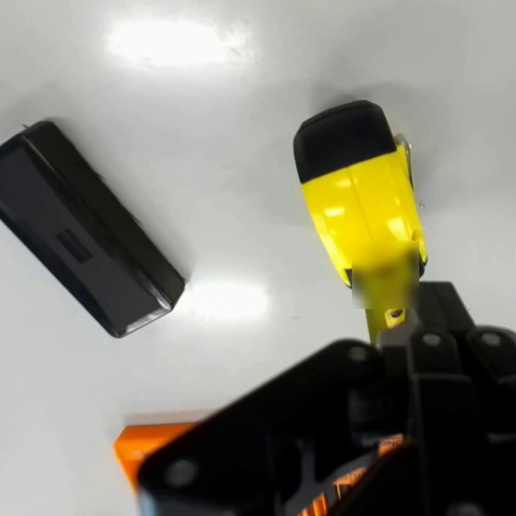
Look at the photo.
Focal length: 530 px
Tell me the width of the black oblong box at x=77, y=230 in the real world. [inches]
Approx. 2.1 inches.
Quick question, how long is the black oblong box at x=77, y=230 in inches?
Approx. 4.6 inches.
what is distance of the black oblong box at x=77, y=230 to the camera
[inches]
Approx. 11.0 inches.
